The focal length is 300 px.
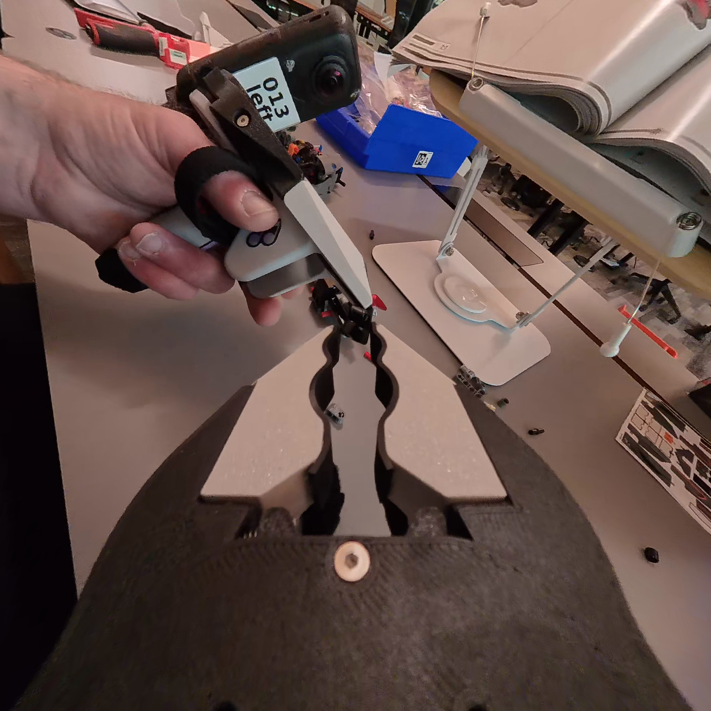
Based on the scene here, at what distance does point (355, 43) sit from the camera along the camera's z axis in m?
0.18

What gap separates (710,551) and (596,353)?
23.6 centimetres

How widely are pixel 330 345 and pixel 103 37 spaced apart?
0.71 metres

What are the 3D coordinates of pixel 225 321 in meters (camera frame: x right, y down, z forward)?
(-0.105, -0.027, 0.242)

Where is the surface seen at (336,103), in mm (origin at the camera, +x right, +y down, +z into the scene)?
(-13, -170, 202)

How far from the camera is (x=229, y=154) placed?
0.453 ft

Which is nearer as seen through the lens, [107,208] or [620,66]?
[107,208]

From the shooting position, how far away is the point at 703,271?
7.81 inches

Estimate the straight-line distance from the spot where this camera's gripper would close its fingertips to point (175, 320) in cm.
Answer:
15.7

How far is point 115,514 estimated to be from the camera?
15.0 centimetres

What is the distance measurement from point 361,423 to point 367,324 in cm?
10.4

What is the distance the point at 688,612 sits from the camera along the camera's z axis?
0.23m

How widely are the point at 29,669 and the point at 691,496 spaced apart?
0.51 meters

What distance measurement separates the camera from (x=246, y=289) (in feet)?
0.60

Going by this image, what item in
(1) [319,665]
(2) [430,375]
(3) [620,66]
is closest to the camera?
(1) [319,665]

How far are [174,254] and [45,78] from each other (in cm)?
9.6

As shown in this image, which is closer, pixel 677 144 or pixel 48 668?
pixel 48 668

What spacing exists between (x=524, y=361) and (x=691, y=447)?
0.23 m

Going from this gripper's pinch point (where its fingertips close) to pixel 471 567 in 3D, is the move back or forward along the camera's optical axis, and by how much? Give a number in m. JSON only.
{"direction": "back", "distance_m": 0.104}

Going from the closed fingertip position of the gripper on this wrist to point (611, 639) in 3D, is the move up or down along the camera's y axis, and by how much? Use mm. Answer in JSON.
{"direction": "down", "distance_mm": 57}

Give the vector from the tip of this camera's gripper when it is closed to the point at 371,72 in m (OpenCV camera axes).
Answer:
(0.028, -0.495, 0.385)

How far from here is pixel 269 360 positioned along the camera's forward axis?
23.5 centimetres

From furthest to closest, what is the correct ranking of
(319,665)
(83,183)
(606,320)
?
(606,320) → (83,183) → (319,665)

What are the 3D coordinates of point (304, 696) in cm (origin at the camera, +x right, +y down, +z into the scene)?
(-0.6, 4.2, 3.7)

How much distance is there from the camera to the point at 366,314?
14.7cm

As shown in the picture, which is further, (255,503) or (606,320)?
(606,320)

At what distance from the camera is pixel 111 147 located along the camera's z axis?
0.475ft
